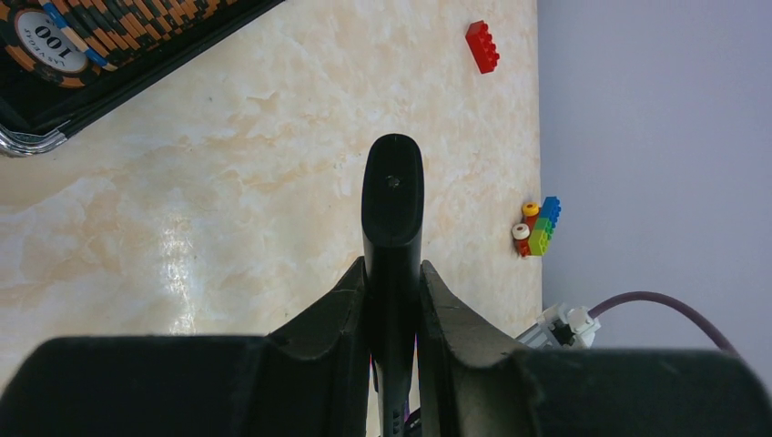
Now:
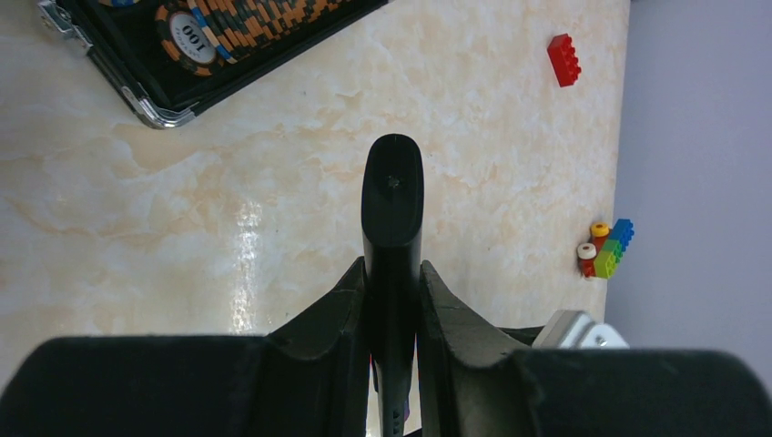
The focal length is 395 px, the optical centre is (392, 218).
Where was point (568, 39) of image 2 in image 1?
[484, 26]
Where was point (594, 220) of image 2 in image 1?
[525, 201]
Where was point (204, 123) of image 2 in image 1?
[85, 143]
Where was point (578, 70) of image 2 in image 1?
[497, 56]
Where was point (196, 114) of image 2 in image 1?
[67, 135]
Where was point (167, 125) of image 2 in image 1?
[28, 152]
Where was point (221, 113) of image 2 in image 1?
[107, 130]
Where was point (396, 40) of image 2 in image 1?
[309, 34]
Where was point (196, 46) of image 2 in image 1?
[57, 52]
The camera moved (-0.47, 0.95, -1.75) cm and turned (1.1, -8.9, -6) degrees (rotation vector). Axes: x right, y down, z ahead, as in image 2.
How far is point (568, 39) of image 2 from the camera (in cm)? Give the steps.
Match in image 1: (484, 26)
Lens distortion: small
Corrected for the turn = (484, 26) rotated by (-1.1, 8.9, 6) degrees = (571, 40)
Parallax in x = 571 - 568 = 3 px, too small to triangulate
Depth by eye ≈ 53.4 cm
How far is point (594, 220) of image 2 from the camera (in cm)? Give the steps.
Match in image 1: (525, 201)
Lens distortion: small
Corrected for the turn = (525, 201) rotated by (-1.1, 8.9, 6) degrees = (598, 226)
Parallax in y = 226 - 220 = 6 px, too small to triangulate
Depth by eye ≈ 69.2 cm
